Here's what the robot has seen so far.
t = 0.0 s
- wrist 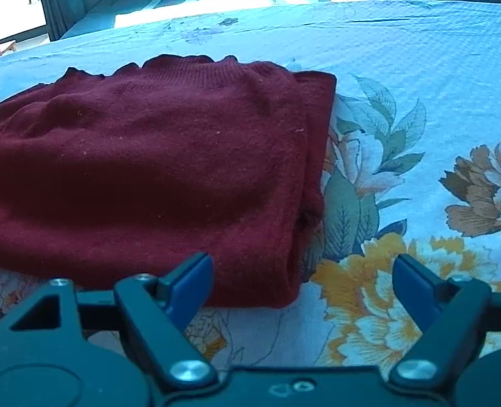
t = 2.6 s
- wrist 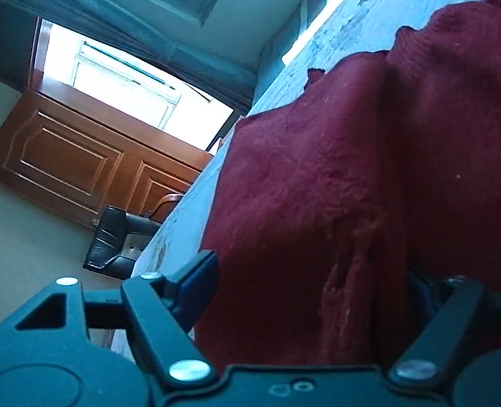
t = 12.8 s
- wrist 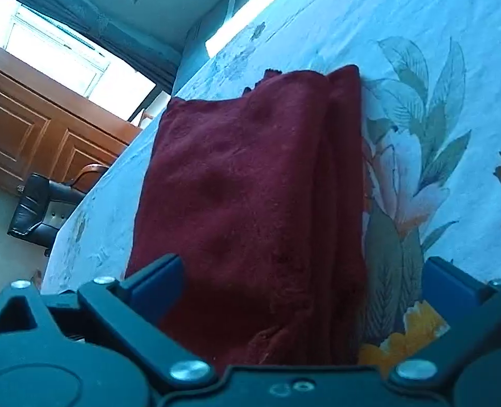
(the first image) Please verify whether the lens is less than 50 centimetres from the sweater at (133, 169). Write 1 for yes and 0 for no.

1

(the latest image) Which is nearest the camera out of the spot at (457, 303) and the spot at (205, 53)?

spot at (457, 303)

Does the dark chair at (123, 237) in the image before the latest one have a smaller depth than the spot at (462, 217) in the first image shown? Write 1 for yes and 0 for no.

0

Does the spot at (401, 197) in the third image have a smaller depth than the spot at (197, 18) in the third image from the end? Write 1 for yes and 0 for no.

1

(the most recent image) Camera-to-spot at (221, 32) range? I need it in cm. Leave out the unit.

152.5

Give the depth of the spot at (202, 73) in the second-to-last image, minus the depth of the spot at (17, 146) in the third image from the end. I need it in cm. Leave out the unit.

173.3

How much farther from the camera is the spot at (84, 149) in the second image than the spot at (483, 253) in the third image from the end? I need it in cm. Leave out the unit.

234.4

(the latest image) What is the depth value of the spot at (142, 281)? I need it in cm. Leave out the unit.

11.6

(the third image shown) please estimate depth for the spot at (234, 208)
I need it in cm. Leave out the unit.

21.6

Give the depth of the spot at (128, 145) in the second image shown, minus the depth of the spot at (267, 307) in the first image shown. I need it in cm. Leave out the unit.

252.2

